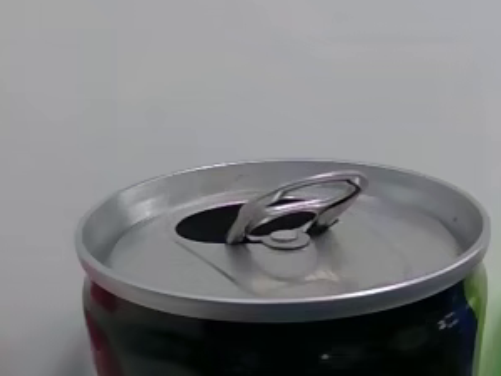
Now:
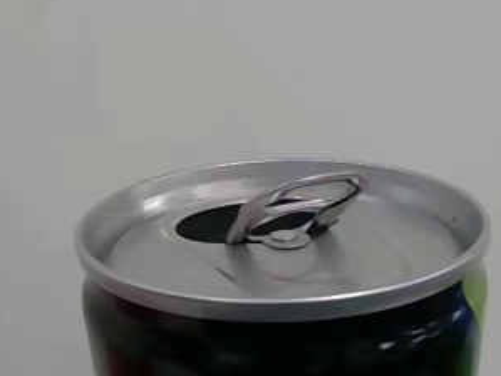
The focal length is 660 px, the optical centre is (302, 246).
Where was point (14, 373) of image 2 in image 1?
[58, 184]
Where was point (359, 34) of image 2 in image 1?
out of view
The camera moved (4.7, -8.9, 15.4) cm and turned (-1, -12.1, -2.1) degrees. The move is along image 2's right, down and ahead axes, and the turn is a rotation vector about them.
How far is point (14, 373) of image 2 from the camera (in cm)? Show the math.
Match in image 1: (58, 184)
Lens distortion: small
Without the rotation = (58, 184) rotated by (1, 12.1, 2.1) degrees = (209, 170)
Disparity in y = 170 - 373 = -203 px
Pixels from centre = 170 - 246 = -76 px
Depth = (focal length × move down - pixels from centre × move ahead) / disparity = (660 × (-8.9) - (-76) × 15.4) / (-203) = (-5874 - (-1170.4)) / (-203) = -4703.6 / (-203) = 23.2 cm
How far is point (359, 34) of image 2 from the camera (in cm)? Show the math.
Match in image 1: out of view, so can't triangulate
Estimated depth ≈ 23.0 cm
